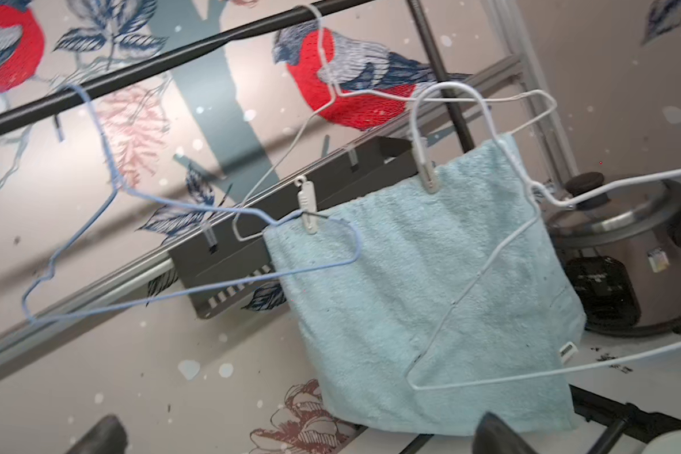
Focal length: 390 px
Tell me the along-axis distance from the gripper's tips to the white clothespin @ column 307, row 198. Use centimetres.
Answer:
roughly 35.2 cm
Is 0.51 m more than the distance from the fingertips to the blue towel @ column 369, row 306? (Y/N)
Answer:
Y
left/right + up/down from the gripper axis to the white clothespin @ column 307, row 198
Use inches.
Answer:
right 0.6 in, down 4.3 in
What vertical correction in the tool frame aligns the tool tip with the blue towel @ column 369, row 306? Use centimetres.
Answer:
down 23.3 cm
